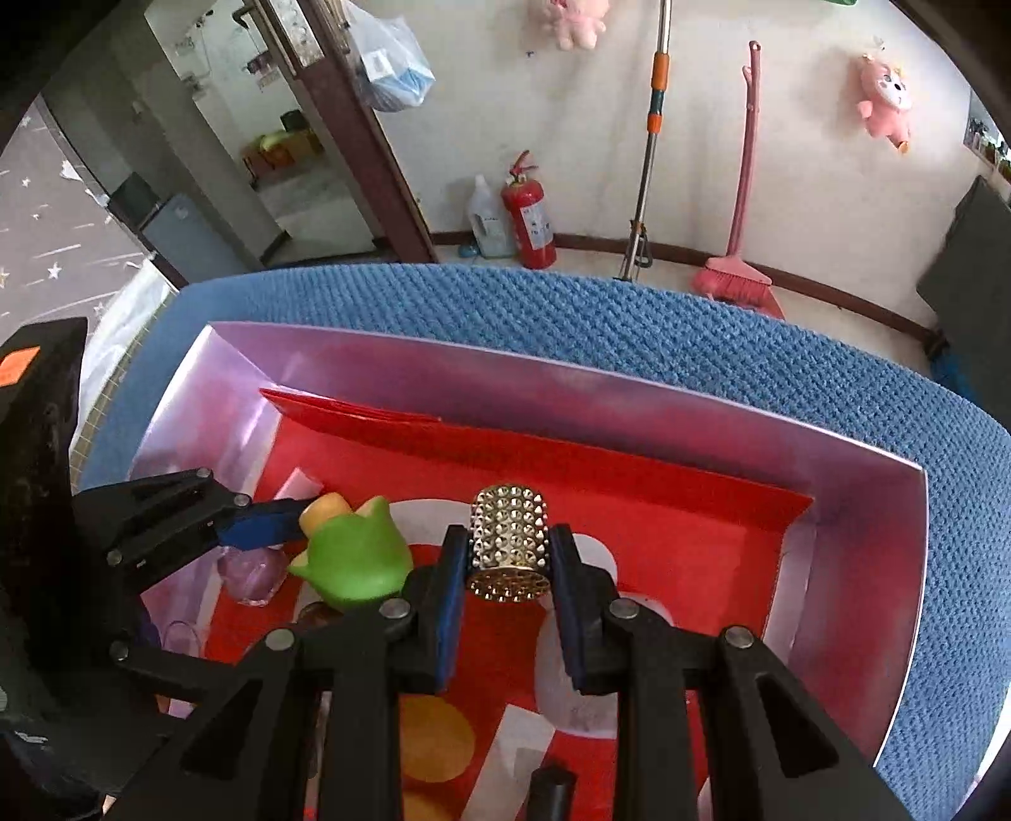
Between the blue textured cloth at 668,337 and the gold studded cylinder at 507,514, the one that comes first in depth is the gold studded cylinder.
From the image, the width of the gold studded cylinder at 507,514 is estimated at 0.022 m.
